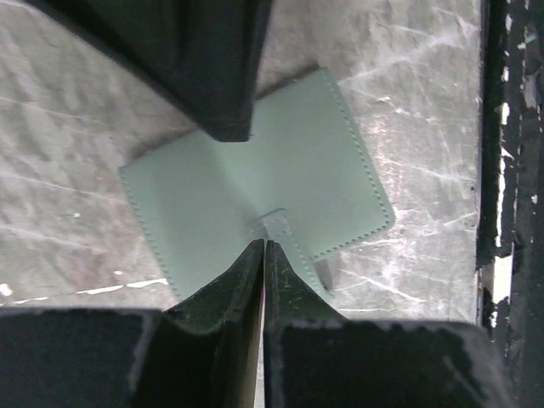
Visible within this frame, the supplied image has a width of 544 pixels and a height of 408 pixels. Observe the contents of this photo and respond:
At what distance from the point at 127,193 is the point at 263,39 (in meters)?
0.111

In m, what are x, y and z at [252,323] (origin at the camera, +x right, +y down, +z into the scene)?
(-0.005, 0.032, 0.097)

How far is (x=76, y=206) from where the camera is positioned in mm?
184

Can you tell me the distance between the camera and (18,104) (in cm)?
16.8

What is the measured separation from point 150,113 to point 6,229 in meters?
0.096

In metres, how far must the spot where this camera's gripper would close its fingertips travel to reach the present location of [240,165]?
0.038

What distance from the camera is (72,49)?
0.532 ft

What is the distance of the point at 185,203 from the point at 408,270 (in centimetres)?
12.6

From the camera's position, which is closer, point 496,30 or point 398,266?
point 496,30

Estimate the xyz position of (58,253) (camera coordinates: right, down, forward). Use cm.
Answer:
(-11.1, 2.6, 19.1)

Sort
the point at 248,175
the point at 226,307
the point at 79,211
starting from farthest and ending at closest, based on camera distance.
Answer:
the point at 79,211
the point at 248,175
the point at 226,307

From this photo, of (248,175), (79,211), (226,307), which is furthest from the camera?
(79,211)

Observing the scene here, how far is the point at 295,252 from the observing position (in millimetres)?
160

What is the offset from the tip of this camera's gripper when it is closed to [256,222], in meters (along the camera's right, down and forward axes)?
(-0.004, -0.010, 0.011)

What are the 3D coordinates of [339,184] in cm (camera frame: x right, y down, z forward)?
(2.9, -0.8, 15.9)

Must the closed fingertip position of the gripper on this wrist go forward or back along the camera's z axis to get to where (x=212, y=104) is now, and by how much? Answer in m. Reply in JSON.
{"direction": "back", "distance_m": 0.035}

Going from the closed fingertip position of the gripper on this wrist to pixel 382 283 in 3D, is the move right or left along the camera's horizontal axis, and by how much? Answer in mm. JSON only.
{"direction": "right", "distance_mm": 65}

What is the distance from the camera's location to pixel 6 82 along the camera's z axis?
165 mm

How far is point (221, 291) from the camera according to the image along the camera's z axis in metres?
0.091

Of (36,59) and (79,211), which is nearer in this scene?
(36,59)

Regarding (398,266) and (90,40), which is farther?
(398,266)

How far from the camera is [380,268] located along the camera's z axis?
20.0cm

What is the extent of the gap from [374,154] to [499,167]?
0.066 m

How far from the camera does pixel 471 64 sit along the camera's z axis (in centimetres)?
16.9

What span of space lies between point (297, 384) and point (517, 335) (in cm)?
24.5

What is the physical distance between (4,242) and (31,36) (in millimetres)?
102

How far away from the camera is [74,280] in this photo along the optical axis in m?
0.196
